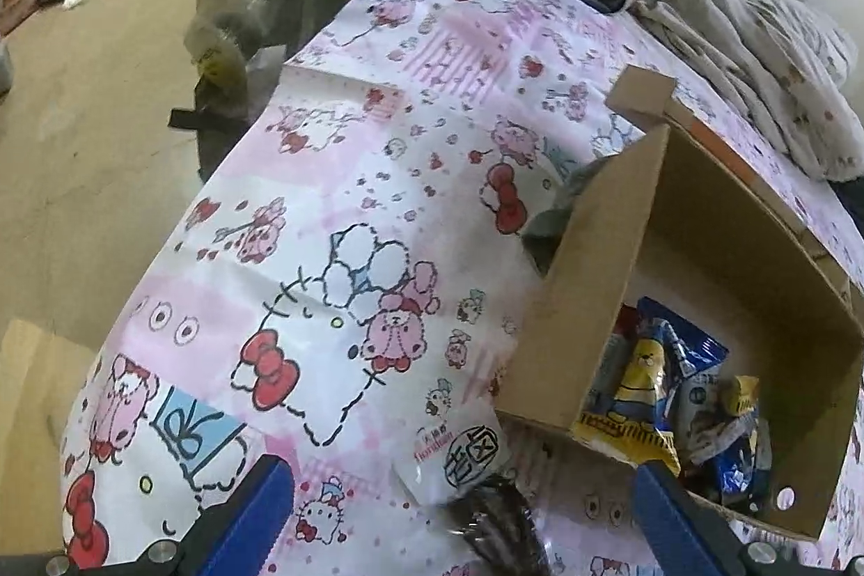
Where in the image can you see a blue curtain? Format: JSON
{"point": null}
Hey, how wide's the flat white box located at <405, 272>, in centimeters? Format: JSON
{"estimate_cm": null}
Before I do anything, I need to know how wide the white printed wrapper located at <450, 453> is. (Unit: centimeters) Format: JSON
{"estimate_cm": 4.3}
